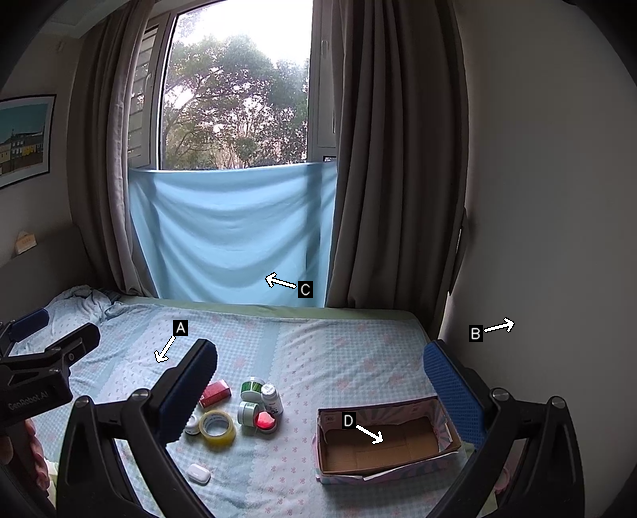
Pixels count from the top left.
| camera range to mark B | 57.9 centimeters |
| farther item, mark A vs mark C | mark C |
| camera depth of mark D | 50.9 centimeters |
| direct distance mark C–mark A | 71.9 centimeters |
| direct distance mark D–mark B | 52.7 centimeters |
